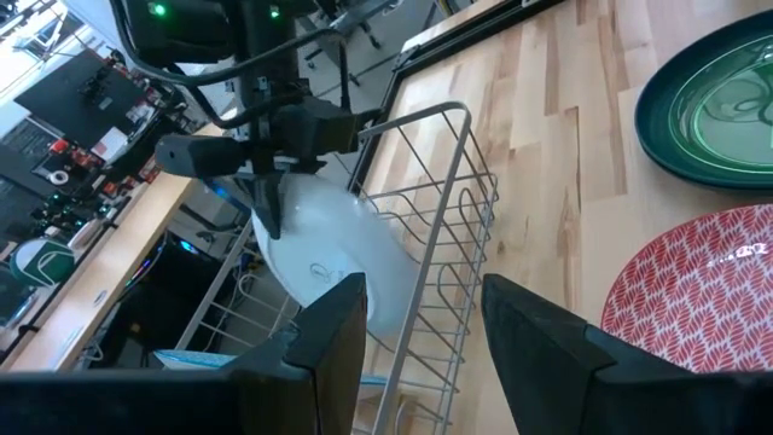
Measuring x from the photo's centre, increasing to the right, is the green plate @ x=704, y=108's horizontal error negative or positive?
a: positive b: negative

a: positive

Pushing the green plate @ x=704, y=108 rightward: does that bring it nearer the image centre?
a: no b: yes

a: no

